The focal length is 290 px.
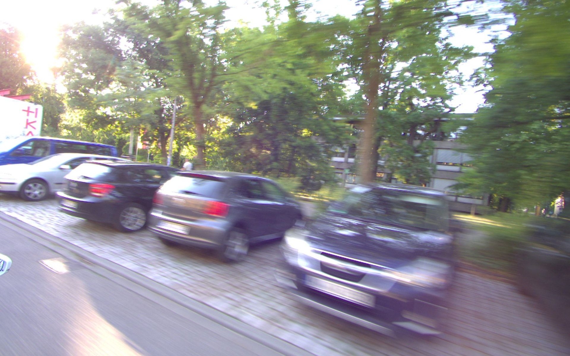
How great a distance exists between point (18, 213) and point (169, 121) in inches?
883

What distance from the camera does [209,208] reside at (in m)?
4.61

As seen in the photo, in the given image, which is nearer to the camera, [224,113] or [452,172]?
[224,113]

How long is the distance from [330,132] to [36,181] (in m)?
15.1

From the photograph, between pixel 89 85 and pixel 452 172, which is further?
pixel 452 172

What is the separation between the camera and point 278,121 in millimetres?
16789

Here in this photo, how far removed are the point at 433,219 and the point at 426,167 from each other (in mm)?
25274

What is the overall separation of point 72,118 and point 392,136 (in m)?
51.2

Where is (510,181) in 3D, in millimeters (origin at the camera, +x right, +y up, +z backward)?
(10780, 221, -14072)

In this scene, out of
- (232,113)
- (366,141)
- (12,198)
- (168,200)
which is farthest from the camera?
(232,113)

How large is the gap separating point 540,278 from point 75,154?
12176 mm

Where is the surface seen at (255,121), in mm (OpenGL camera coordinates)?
(-1988, 3950, -18727)

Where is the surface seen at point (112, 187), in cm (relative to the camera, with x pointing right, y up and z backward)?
(-343, -3, -580)

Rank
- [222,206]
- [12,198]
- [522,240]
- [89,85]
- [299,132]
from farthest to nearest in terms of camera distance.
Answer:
1. [89,85]
2. [299,132]
3. [12,198]
4. [522,240]
5. [222,206]

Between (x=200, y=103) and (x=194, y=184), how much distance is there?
23.9 feet

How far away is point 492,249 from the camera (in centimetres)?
618

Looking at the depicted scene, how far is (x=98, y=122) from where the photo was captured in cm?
2736

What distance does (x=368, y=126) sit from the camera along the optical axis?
299 inches

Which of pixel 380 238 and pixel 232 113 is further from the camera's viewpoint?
pixel 232 113

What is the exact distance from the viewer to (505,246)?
6059 millimetres

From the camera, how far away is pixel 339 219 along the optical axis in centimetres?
383

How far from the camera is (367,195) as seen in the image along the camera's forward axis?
17.1 feet

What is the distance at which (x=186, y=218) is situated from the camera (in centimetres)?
458
